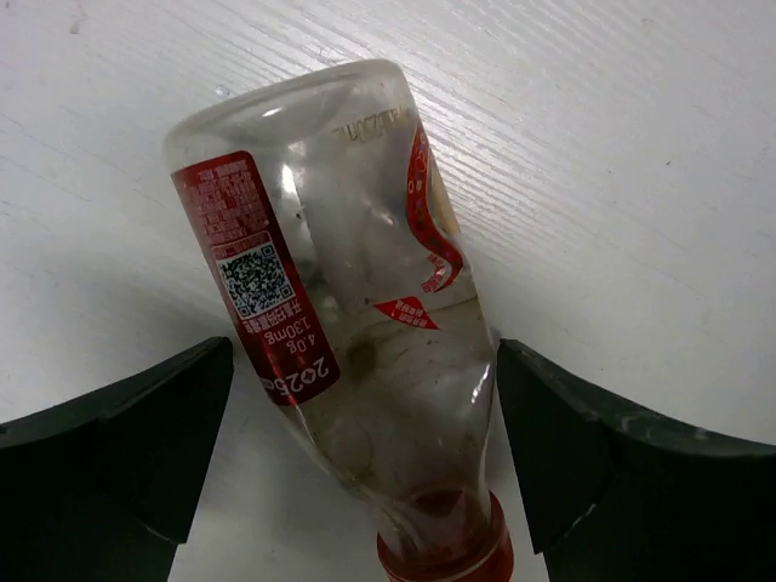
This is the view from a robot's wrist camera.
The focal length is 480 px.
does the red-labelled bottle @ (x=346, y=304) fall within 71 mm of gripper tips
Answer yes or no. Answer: yes
